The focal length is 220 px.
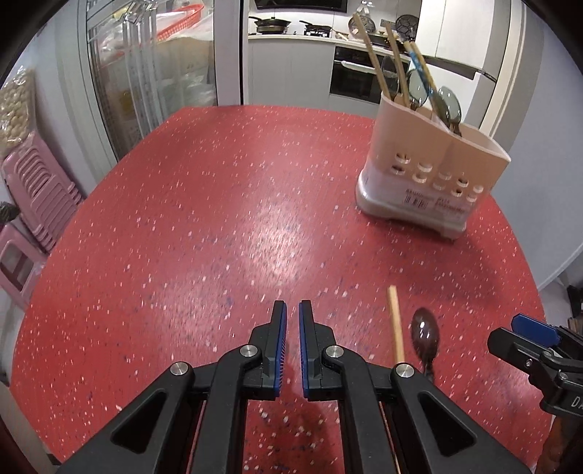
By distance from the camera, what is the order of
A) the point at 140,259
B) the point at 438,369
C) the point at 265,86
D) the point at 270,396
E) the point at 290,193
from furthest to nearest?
the point at 265,86
the point at 290,193
the point at 140,259
the point at 438,369
the point at 270,396

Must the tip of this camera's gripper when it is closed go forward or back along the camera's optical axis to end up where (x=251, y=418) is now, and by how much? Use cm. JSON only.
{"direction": "back", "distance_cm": 2.4}

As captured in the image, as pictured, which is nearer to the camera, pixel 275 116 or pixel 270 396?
pixel 270 396

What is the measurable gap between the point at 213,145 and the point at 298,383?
1.031ft

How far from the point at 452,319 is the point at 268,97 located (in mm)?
2105

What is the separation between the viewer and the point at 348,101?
1.558 m

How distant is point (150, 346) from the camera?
125 mm

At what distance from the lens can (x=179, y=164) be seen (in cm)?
25.9

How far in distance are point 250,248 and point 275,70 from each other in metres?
1.973

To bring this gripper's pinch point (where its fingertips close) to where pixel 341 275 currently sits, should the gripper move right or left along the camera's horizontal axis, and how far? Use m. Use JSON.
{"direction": "right", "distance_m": 0.037}

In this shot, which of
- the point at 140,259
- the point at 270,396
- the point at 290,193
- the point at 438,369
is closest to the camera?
the point at 270,396

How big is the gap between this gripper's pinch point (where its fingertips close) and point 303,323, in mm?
37

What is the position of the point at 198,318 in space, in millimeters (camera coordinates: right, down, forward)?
(-67, 48, 142)

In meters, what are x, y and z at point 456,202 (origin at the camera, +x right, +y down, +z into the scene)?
(0.169, -0.049, 0.187)

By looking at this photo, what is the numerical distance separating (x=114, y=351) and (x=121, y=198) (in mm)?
189

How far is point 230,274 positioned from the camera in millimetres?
166

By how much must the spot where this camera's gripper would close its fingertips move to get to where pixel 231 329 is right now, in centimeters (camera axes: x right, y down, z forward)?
(-4.1, 1.9, 0.9)

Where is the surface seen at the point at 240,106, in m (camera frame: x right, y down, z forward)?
(-0.117, -0.313, 0.412)

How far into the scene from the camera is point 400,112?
147 millimetres

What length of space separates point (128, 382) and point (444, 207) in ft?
1.053

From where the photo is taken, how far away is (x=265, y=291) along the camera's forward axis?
160 mm

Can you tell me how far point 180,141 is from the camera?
0.303 metres

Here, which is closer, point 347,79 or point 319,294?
point 319,294

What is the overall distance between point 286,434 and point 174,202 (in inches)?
9.09

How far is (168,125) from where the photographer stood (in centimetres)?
35.3

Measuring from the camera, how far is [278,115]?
0.375 metres

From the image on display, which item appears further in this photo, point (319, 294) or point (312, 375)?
point (319, 294)
